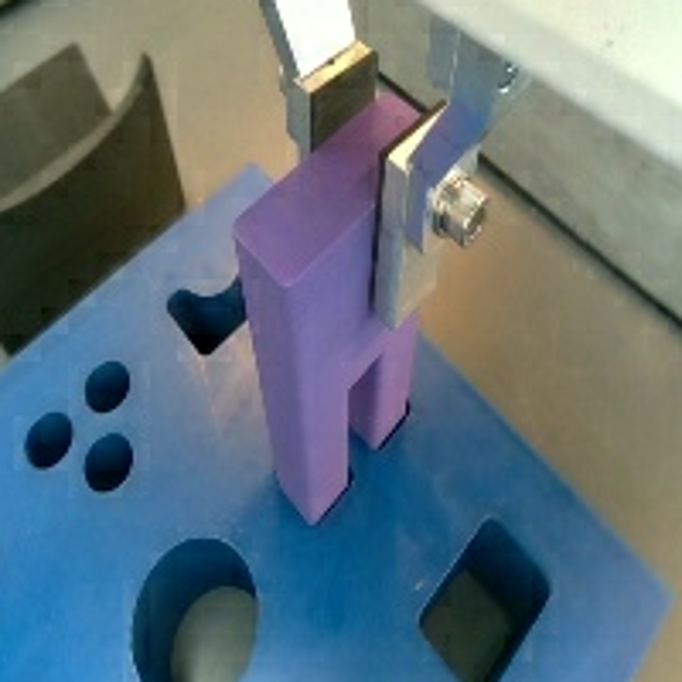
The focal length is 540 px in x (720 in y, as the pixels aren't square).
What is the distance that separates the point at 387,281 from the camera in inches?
5.52

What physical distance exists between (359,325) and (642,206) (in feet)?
0.72

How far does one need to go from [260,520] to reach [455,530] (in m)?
0.07

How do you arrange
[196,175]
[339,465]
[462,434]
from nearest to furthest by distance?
[339,465], [462,434], [196,175]

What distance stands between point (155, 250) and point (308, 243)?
144mm

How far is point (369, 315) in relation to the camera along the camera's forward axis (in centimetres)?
15.6

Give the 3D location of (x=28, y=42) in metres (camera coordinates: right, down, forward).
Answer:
(-0.234, -0.168, 0.399)

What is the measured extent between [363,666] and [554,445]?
138mm

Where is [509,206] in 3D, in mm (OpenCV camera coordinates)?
(102, -61, 328)

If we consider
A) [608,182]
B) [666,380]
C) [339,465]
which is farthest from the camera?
[608,182]

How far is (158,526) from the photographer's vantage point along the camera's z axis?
0.19 m

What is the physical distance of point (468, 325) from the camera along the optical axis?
0.29 m

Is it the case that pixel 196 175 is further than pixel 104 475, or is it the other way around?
pixel 196 175

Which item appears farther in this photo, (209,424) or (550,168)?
(550,168)

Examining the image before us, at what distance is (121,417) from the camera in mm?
209

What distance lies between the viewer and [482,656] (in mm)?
217

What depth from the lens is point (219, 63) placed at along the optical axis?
0.39 meters

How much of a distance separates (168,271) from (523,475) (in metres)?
0.16

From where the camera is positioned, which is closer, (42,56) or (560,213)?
(560,213)

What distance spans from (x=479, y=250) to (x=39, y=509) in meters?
0.24

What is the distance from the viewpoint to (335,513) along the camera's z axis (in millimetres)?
193

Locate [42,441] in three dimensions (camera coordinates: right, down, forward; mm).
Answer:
(-121, 31, 212)

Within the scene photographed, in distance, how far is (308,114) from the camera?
0.13m
